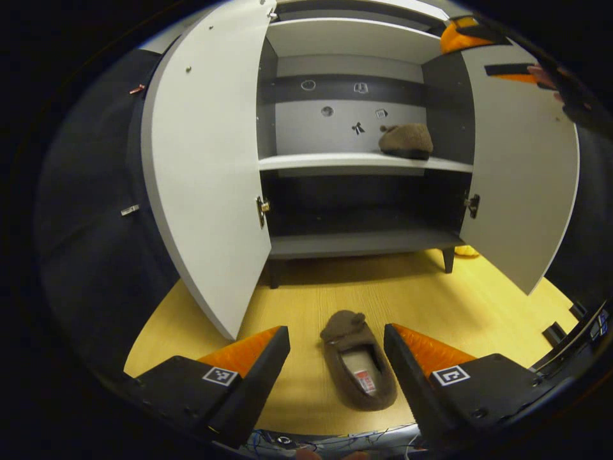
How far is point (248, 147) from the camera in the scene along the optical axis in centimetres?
30.4

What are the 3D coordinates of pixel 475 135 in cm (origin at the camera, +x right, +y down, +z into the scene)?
(35.3, -24.0, 28.1)

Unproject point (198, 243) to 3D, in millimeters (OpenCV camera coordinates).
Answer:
(-104, 13, 176)

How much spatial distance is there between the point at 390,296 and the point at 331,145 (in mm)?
514

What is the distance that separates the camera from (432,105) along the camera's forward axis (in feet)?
1.423

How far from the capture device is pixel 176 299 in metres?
0.451

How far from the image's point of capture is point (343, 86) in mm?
481

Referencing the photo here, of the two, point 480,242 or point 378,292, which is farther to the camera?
point 378,292

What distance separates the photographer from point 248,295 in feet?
0.922

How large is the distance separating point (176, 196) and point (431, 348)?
0.720ft

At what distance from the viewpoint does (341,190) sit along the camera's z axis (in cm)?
63.6

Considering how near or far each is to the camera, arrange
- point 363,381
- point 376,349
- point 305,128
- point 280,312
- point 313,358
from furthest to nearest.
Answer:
point 305,128
point 280,312
point 313,358
point 376,349
point 363,381

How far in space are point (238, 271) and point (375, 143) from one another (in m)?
0.574

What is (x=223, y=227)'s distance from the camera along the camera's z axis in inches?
9.02

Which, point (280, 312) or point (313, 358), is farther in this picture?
point (280, 312)

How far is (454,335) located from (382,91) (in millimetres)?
775

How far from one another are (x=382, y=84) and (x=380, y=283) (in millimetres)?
689

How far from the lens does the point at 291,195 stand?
0.648 meters

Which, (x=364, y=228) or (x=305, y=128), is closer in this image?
(x=364, y=228)

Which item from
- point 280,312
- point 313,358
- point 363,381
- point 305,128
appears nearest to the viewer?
point 363,381

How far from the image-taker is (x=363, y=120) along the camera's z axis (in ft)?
1.756

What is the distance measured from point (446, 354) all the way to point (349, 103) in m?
0.687

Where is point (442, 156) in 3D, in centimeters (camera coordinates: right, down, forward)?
(38.3, -24.6, 45.8)
